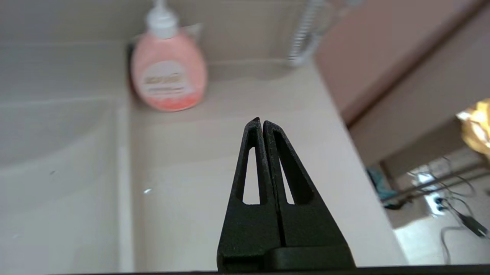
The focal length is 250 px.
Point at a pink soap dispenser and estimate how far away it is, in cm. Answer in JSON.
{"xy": [169, 71], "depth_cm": 32.9}
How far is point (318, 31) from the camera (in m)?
0.44
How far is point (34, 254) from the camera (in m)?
0.32
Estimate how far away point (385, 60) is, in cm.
63.1
